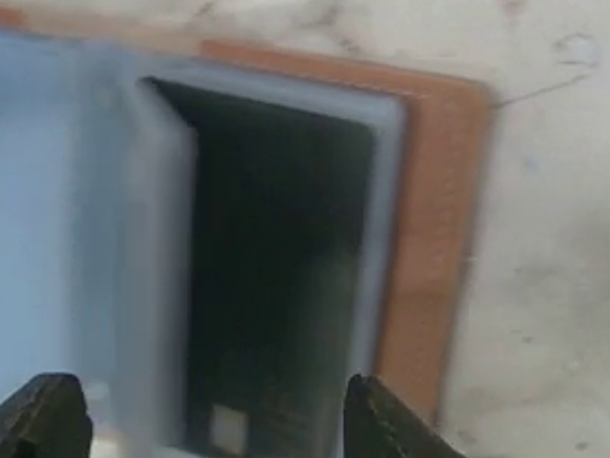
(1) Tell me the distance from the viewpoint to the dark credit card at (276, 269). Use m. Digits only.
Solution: 0.203
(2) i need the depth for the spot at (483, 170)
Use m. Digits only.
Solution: 0.182
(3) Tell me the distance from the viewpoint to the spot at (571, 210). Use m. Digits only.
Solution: 0.178
